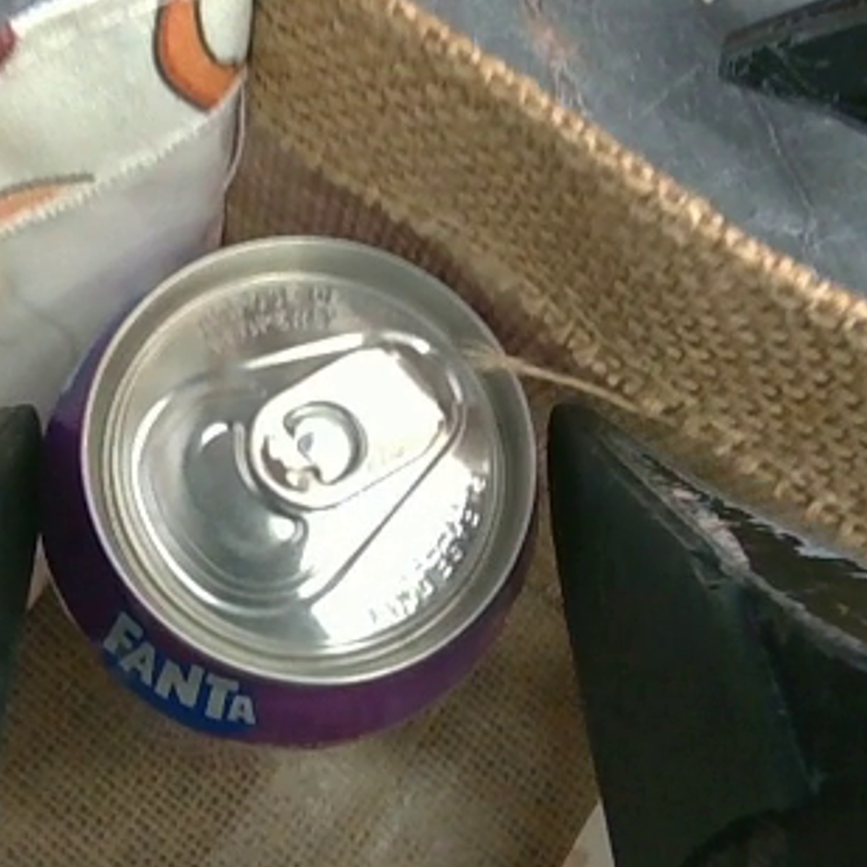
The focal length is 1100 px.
To fit around the purple Fanta can, the fingers should spread 5.6 cm.
The depth at the purple Fanta can is 12.3 cm.
